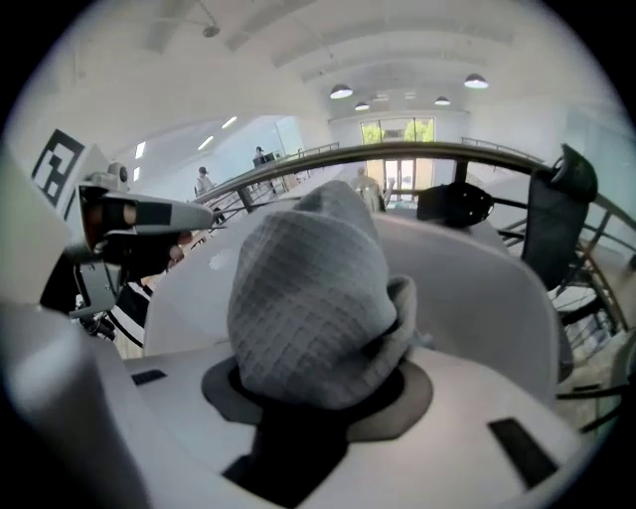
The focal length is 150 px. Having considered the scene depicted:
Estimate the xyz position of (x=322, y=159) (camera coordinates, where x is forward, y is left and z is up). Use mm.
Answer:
(680, -17, 493)

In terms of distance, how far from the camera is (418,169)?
5.23 metres

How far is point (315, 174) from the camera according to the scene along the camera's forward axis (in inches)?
200.23

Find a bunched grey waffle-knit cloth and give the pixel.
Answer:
[308,297]

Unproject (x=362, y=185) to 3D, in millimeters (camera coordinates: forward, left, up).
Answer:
(414, -129, 214)

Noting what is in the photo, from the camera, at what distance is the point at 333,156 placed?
0.65 metres

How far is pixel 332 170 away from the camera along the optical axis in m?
5.93

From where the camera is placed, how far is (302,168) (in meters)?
0.76

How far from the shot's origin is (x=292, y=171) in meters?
0.79

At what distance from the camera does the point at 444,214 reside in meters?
0.46

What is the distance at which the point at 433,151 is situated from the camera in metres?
0.46

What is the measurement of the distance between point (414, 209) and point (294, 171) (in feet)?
2.18
